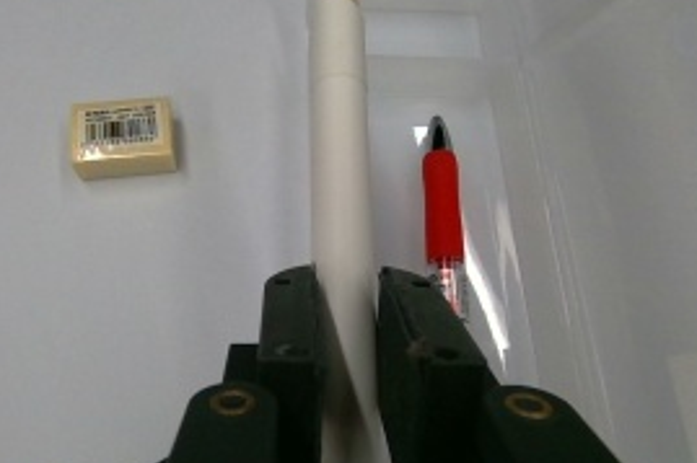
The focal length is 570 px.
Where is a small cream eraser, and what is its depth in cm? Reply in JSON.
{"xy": [120, 135], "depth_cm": 18.0}
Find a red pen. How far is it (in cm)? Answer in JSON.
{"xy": [444, 215], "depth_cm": 17.6}
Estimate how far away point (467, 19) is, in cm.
22.1
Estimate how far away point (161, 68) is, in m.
0.206
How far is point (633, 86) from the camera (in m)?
0.212
